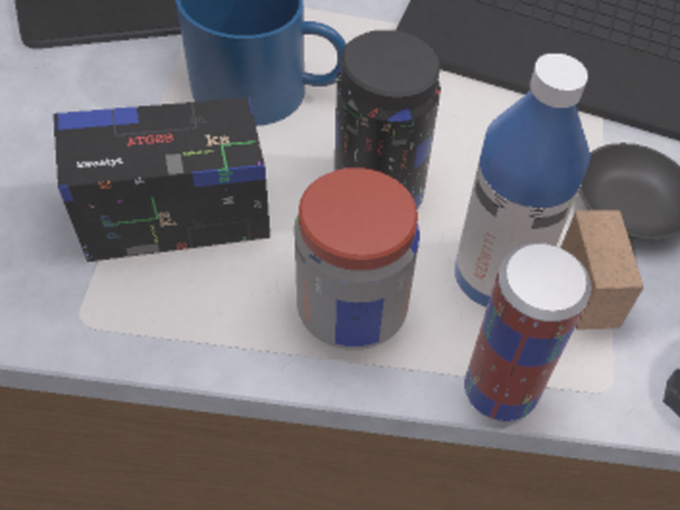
| front-most of the jar @ x=388, y=106, the phone @ x=97, y=10 | The jar |
| the spot at pixel x=655, y=37 depth value | 76 cm |
| farther of the spot at pixel x=467, y=99 and the spot at pixel x=33, y=226 | The spot at pixel x=467, y=99 |
